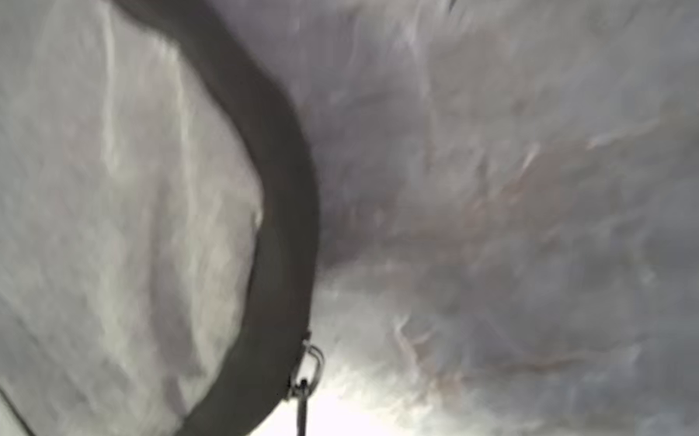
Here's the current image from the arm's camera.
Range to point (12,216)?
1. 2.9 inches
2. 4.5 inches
2.
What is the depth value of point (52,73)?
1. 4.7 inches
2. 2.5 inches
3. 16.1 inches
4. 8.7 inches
1.
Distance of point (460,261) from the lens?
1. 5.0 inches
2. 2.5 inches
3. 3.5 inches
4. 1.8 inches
1.
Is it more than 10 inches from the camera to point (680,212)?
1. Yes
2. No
2.
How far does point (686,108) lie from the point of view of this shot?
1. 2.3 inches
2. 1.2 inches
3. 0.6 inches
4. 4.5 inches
4.
